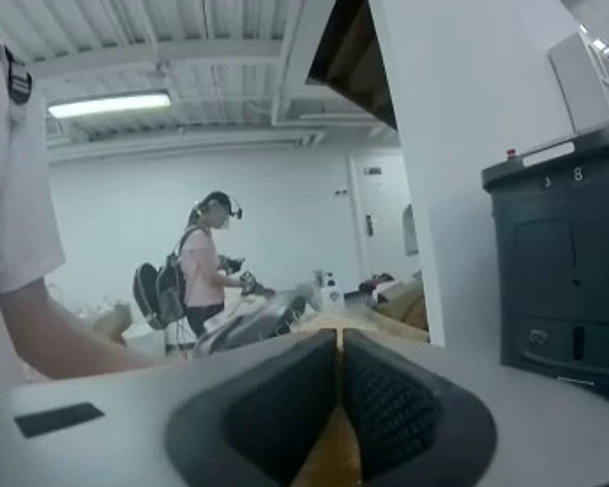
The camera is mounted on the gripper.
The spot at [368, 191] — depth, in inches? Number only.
141.2
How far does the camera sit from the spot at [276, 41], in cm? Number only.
181.7
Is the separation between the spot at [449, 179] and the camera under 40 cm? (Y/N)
N
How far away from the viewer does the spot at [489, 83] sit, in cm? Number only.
86.7
